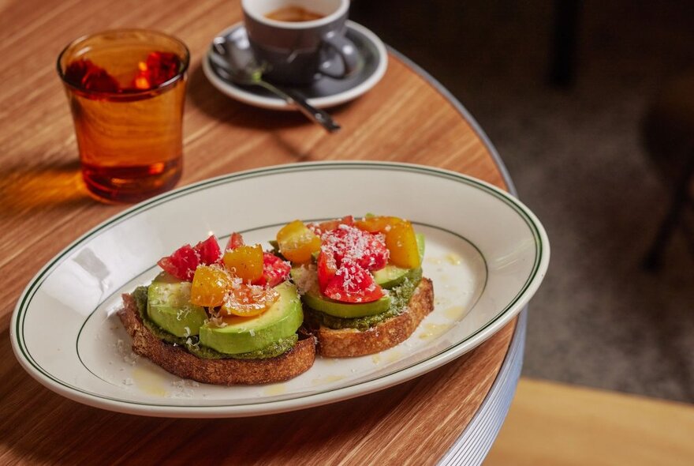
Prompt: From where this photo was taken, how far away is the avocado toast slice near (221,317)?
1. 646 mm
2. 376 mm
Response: 1

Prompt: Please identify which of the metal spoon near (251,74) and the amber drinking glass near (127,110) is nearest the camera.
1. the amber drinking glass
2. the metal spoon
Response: 1

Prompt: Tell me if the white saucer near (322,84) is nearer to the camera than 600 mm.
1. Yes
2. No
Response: 2

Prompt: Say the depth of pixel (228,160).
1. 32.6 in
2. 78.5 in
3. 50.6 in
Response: 1

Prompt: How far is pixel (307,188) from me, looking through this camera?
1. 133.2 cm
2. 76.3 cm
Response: 2

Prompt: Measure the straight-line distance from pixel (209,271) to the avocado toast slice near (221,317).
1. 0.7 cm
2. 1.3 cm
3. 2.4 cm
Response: 3

